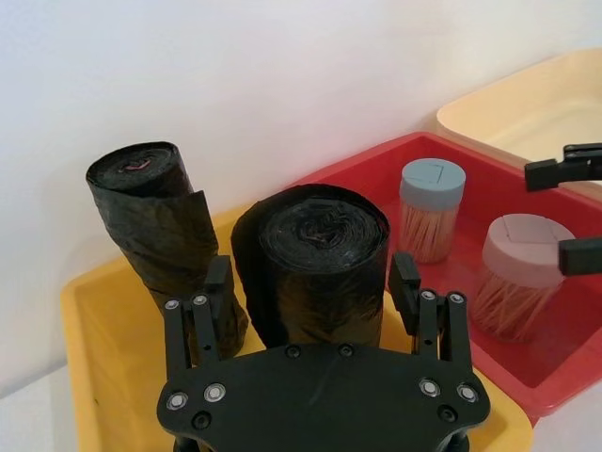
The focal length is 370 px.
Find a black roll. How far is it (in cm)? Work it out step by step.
Location: (310, 245)
Edge pixels: (237, 266), (386, 264)
Size in pixels = √((386 - 237)² + (266 - 264)²) = 149 px
Physical size ≈ 5.4 cm
Depth = focal length · physical size / size in pixels = 370 · 5.4 / 149 = 13.4 cm
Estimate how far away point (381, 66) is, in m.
0.347
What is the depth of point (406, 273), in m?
0.150
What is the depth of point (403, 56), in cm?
35.8
